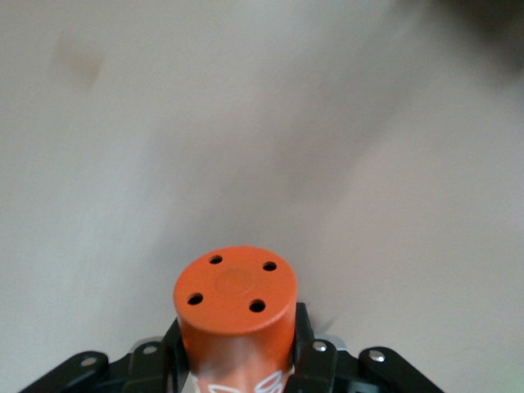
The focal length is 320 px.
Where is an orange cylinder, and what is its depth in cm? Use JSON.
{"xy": [235, 295], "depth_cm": 11.3}
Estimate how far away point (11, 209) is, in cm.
25.9
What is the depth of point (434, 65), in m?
0.23
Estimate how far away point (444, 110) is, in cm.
24.9
